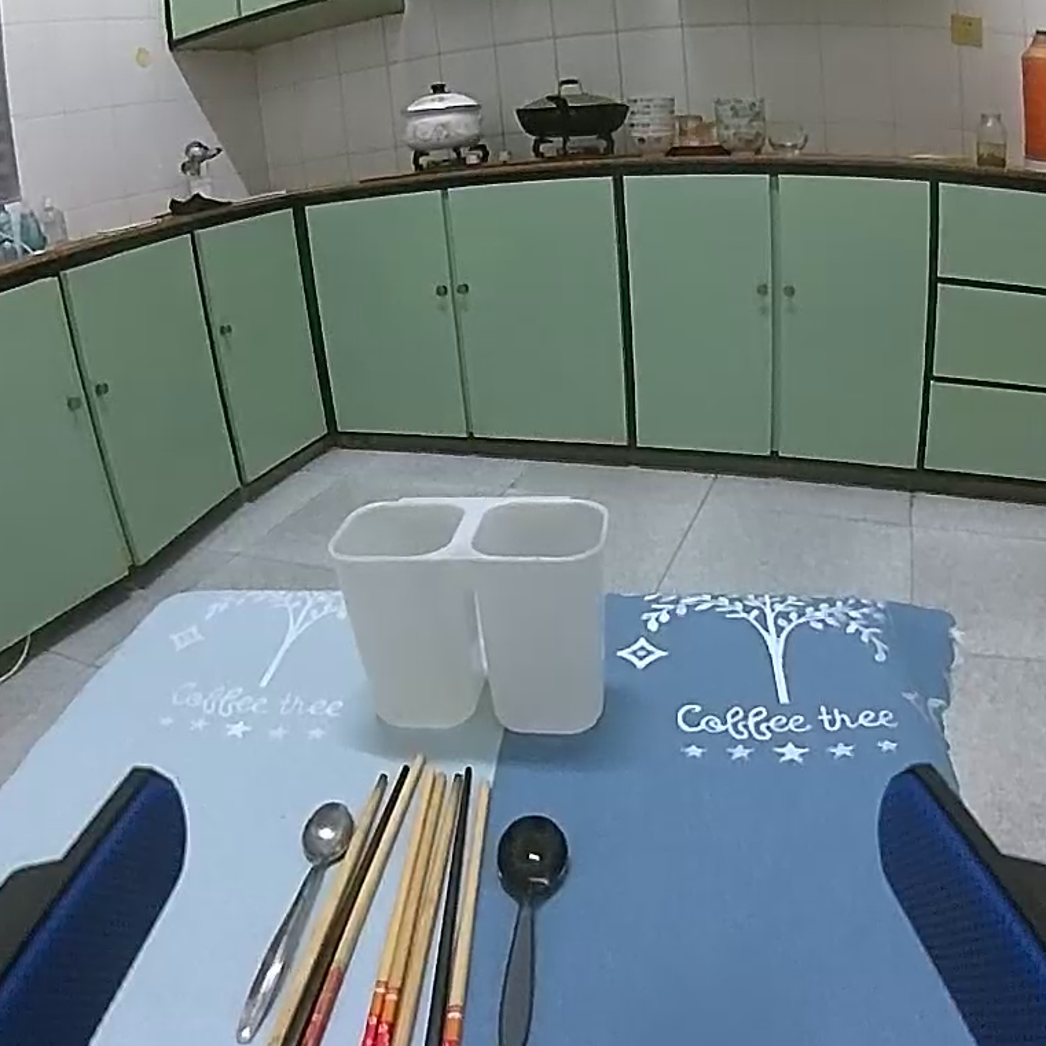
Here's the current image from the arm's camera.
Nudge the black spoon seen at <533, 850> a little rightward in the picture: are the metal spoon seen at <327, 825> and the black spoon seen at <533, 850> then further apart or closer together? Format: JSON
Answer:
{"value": "further apart"}
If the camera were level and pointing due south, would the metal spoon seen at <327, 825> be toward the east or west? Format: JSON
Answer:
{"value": "east"}
